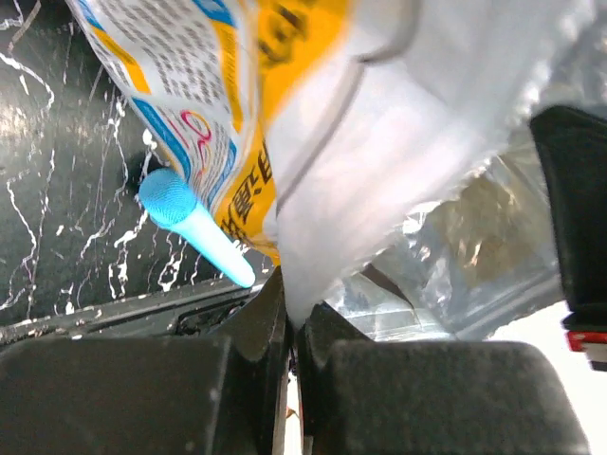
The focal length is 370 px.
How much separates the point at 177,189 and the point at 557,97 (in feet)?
0.895

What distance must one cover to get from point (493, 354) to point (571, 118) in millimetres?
152

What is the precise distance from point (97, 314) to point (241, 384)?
15.55 inches

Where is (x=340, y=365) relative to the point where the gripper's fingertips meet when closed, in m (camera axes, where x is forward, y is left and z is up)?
(-0.115, -0.006, 0.006)

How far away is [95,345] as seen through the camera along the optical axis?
0.111 ft

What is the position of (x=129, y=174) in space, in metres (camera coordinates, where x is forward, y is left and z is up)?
(0.324, 0.147, 0.049)

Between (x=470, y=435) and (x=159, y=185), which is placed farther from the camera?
(x=159, y=185)

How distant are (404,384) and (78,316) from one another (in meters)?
0.399

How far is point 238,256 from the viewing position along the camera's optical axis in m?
0.455

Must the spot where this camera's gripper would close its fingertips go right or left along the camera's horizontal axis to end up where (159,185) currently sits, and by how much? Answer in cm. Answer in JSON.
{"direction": "left", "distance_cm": 11.6}

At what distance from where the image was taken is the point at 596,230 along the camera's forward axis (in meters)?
0.139

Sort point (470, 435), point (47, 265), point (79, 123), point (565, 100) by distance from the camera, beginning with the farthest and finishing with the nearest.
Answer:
point (47, 265) > point (79, 123) > point (565, 100) > point (470, 435)

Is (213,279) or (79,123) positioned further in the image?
(213,279)

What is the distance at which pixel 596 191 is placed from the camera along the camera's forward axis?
0.139 meters

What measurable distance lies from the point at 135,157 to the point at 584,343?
32.4 centimetres

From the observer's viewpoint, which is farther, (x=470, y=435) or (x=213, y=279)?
(x=213, y=279)

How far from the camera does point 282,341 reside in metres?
0.075

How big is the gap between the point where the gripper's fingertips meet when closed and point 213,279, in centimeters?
35.8

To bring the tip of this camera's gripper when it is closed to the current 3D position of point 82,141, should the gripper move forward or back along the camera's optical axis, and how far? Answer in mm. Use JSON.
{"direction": "forward", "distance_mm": 131}

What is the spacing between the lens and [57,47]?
24.0 centimetres

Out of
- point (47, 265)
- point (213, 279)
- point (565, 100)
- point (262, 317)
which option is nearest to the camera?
point (262, 317)

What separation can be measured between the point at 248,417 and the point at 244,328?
0.134 ft

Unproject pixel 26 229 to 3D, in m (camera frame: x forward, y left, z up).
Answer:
(0.280, 0.207, 0.001)

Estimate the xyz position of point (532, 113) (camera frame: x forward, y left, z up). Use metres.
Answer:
(0.154, -0.099, 0.049)

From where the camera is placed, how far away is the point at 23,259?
289 millimetres

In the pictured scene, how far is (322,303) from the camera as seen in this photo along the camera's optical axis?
101 mm

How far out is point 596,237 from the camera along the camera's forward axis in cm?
13.9
